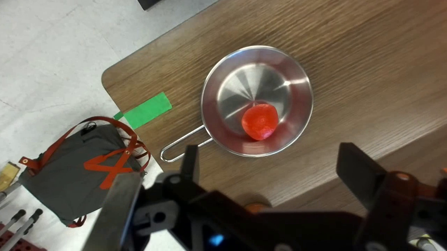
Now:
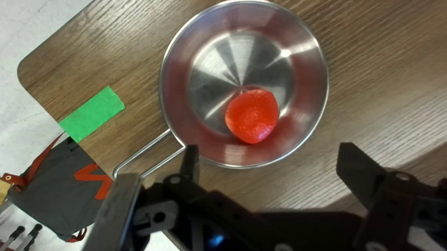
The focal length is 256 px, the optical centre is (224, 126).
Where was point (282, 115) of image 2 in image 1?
[280, 122]
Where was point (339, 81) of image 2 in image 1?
[321, 103]
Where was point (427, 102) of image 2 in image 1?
[380, 123]
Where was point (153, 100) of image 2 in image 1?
[192, 104]
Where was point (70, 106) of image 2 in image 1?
[133, 103]
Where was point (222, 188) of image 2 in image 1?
[232, 172]
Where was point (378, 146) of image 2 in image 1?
hidden
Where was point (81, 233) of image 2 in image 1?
[81, 219]
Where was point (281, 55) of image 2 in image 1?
[284, 83]
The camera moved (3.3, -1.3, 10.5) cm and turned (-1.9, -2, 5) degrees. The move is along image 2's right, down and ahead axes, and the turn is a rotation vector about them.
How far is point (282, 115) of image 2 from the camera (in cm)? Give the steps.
Match in image 1: (280, 122)
Lens distortion: small
With the camera's turn undone = (280, 122) rotated by (1.9, 2, -5) degrees = (289, 108)
Shift in x = 289 - 282 = 7 px, too small to triangulate
Depth ≈ 24.8 cm
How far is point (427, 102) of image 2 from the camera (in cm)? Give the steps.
Match in image 1: (380, 123)
Lens distortion: small
With the camera's turn undone = (380, 123) rotated by (1.9, 2, -5) degrees = (392, 100)
Shift in x = 392 - 427 = -35 px
Pixels from centre = 392 - 224 = 168 px
Depth = (focal length * move right - pixels from centre * move ahead) / shift = (256 * 3.3 - 168 * 10.5) / (-35) = (844.8 - 1764) / (-35) = -919.2 / (-35) = 26.3 cm
